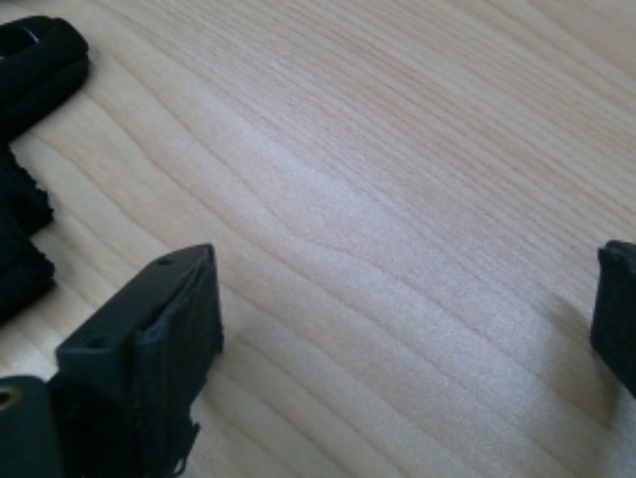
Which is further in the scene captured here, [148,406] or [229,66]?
[229,66]

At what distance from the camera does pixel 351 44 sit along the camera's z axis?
5.75 inches

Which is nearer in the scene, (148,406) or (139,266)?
(148,406)

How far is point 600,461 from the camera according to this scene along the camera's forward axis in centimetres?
8.9

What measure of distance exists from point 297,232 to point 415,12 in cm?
8.5

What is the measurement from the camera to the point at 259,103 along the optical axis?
5.39 inches

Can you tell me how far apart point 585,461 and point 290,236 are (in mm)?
76

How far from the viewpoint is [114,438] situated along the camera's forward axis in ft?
0.21

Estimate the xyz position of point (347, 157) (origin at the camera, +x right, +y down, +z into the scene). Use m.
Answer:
(0.008, -0.021, 0.126)

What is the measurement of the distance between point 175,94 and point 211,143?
0.02 meters

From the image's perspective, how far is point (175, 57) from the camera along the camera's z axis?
0.15 meters

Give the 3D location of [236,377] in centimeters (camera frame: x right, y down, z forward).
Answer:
(-1.6, 2.8, 10.2)

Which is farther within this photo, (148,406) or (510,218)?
(510,218)

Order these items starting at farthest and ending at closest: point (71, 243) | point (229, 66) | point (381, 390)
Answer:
point (229, 66) → point (71, 243) → point (381, 390)

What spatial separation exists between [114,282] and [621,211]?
12.1 centimetres

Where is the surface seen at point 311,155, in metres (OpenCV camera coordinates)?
(-0.001, -0.022, 0.127)

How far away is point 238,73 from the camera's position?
143mm

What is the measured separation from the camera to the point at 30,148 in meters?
0.13

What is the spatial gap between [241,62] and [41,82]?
52 mm

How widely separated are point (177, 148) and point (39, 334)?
2.12 inches

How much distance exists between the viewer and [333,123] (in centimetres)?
13.2

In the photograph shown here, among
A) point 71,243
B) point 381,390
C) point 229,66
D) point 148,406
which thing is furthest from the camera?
point 229,66

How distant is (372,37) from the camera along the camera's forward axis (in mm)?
147
